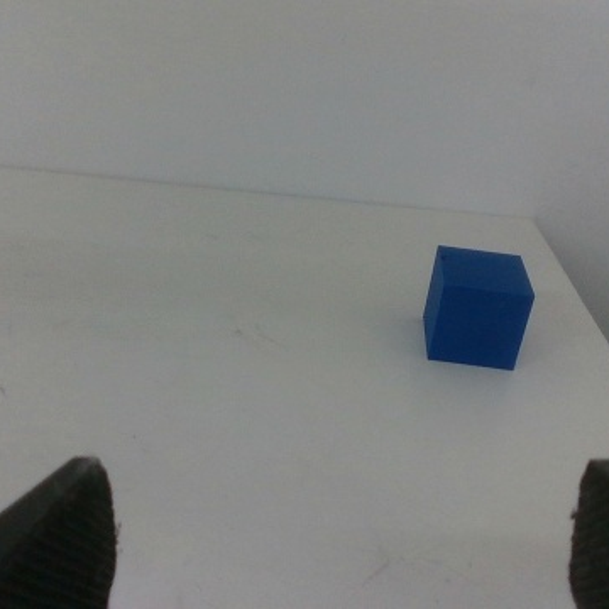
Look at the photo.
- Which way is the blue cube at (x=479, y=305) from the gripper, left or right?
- The blue cube at (x=479, y=305)? right.
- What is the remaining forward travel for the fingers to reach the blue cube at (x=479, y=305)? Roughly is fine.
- Roughly 12 in ahead of the tips.
